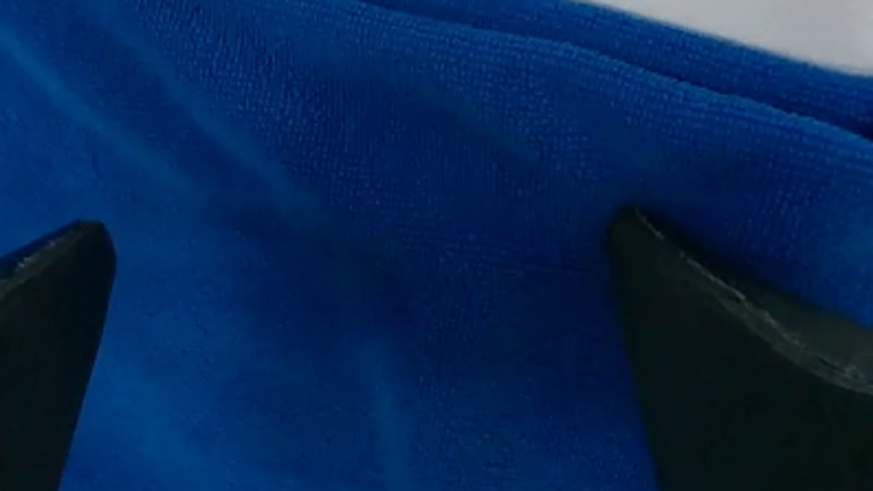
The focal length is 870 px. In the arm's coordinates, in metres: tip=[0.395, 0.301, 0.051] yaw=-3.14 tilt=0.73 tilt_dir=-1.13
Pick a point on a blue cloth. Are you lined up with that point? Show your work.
Blue cloth: pixel (407, 159)
Going straight down, the gripper lands at: (377, 219)
Offset right in the picture ≈ 0.007 m
Offset up in the picture ≈ 0.012 m
Picture right, in the arm's axes = (cos(yaw), sin(yaw)) = (cos(-3.14), sin(-3.14)) = (-1.000, -0.002)
Picture up, in the arm's axes = (-sin(yaw), cos(yaw)) = (0.002, -1.000)
Move = offset right × picture right + offset up × picture up = 0.007 × (-1.000, -0.002) + 0.012 × (0.002, -1.000) = (-0.007, -0.012) m
New position = tip + move = (0.395, 0.301) + (-0.007, -0.012) = (0.388, 0.289) m
Length of the move = √((-0.007)² + (-0.012)²) = 0.014 m
Lined up (within 0.02 m)? 0.014 < 0.02, so yes
